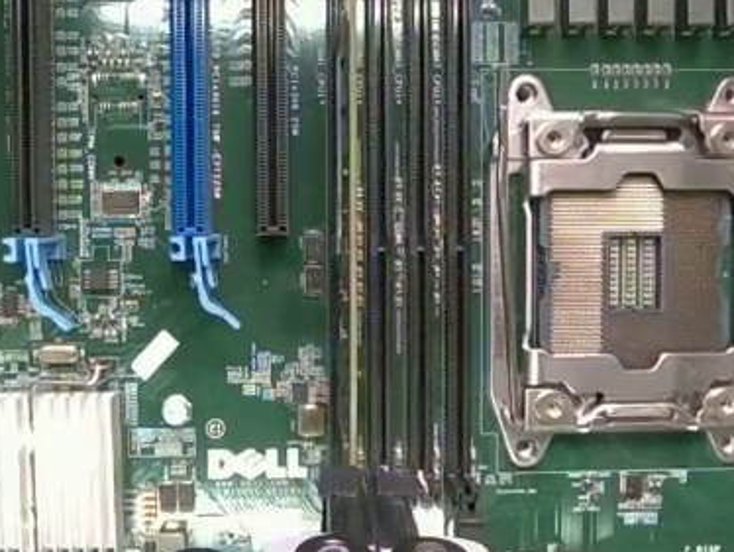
Q1. Say the depth of the motherboard at (128,421). Answer in cm. Format: JSON
A1. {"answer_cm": 20.0}

Q2. If I'm looking through this camera, how far away is the ram at (350,207) (cm)? Format: JSON
A2. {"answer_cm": 19.7}

Q3. Guess how far the processor socket at (630,266) is from the lens. Answer in cm. Format: JSON
A3. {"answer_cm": 21.1}

Q4. Looking at this photo, what's the depth of point (366,234) (cm)? Format: JSON
A4. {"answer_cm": 20.2}

Q5. From where this photo was taken, how far away is point (572,179) (cm)? Format: JSON
A5. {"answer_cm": 20.4}

Q6. 30 cm: is point (583,91) farther than that from the camera? Format: JSON
A6. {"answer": false}

Q7. Quick one: depth of point (707,144) (cm)? Format: JSON
A7. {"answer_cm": 20.8}

